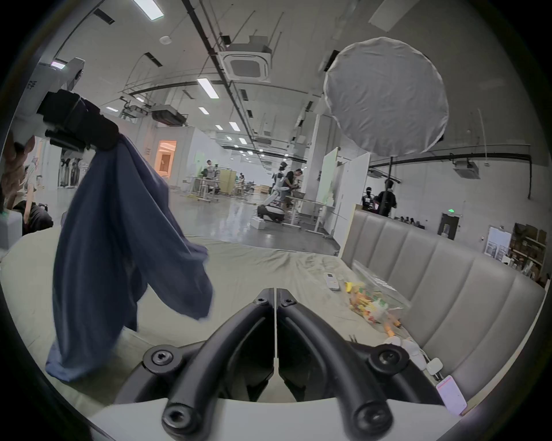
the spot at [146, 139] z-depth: 5.16 metres.
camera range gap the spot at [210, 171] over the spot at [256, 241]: 3.22 metres.
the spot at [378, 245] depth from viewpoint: 0.68 metres.
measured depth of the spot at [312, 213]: 5.36 metres.
